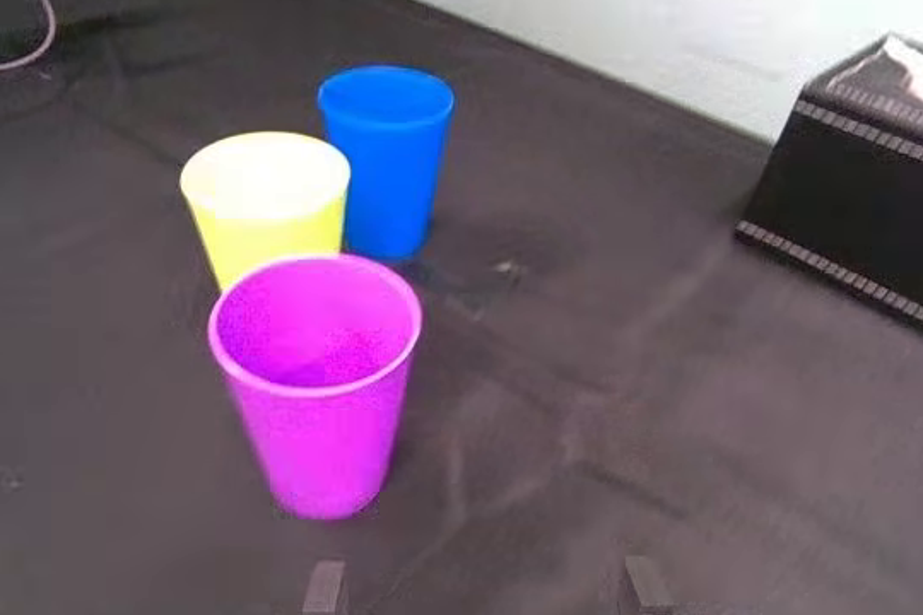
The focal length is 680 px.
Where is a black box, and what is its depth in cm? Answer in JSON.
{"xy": [865, 200], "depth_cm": 34.5}
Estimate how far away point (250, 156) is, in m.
0.281
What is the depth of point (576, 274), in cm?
37.2
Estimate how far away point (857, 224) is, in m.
0.354
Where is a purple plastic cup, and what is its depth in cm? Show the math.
Position in the image: (315, 333)
Endpoints: (274, 496), (331, 256)
Span in pixels = √((331 - 274)² + (496 - 256)²) = 247 px
Real span ≈ 9.1 cm
Distance = focal length · real span / span in pixels = 680 · 9.1 / 247 = 25.1 cm
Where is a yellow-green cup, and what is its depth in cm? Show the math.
Position in the image: (265, 193)
Endpoints: (196, 223), (349, 172)
Span in pixels = √((349 - 196)² + (223 - 172)²) = 161 px
Real span ≈ 6.2 cm
Distance = focal length · real span / span in pixels = 680 · 6.2 / 161 = 26.2 cm
